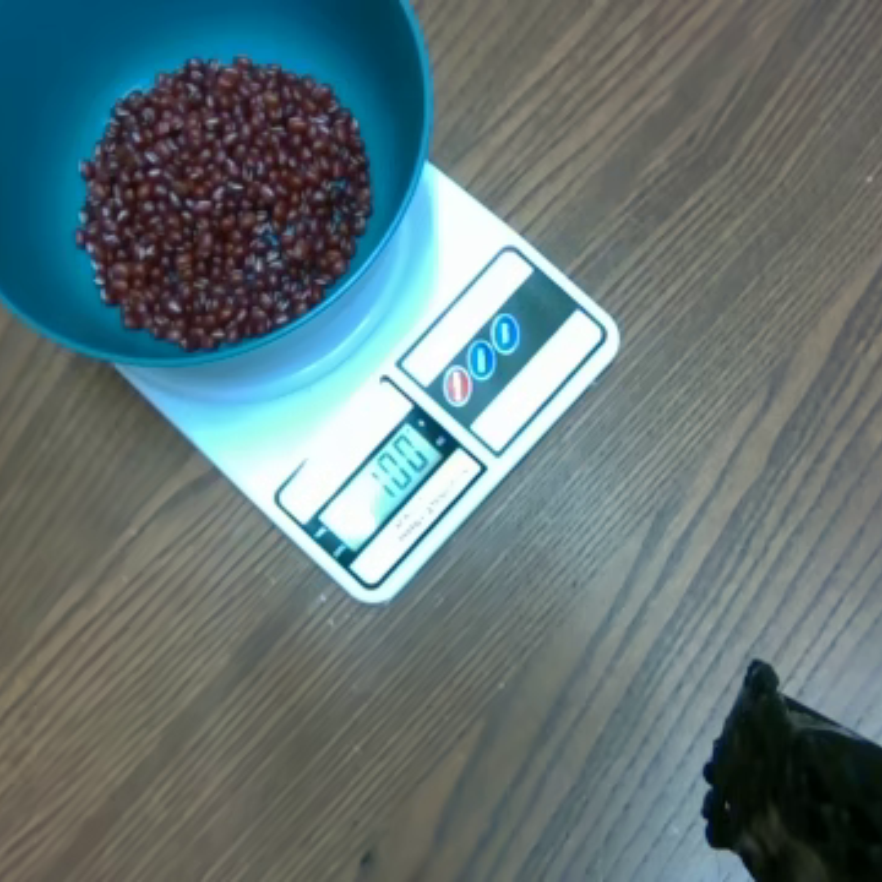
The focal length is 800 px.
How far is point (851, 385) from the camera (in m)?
0.319
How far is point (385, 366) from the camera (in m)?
0.323
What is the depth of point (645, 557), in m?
0.320
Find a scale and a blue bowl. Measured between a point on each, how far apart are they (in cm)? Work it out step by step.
Scale: at (368, 420), depth ≈ 32.1 cm
Blue bowl: at (60, 57), depth ≈ 30.1 cm
Offset across the image ≈ 18.1 cm
Depth offset = 32.1 − 30.1 = 2.0 cm
Straight-line distance = √(offset across the image² + depth offset²) = √(18.1² + 2.0²) = 18.2 cm
